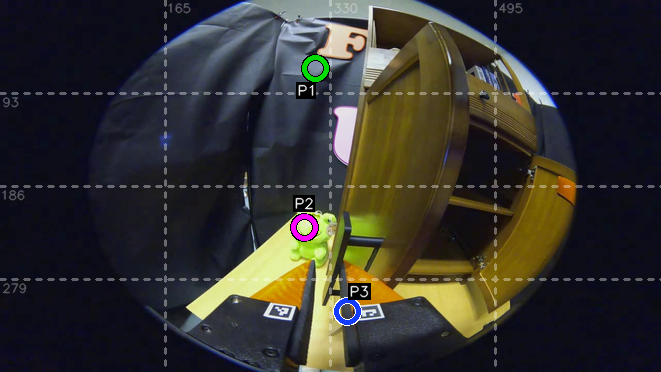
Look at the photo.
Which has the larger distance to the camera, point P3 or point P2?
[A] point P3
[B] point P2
[B]
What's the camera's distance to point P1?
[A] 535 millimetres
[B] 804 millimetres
[A]
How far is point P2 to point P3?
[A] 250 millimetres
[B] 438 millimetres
[B]
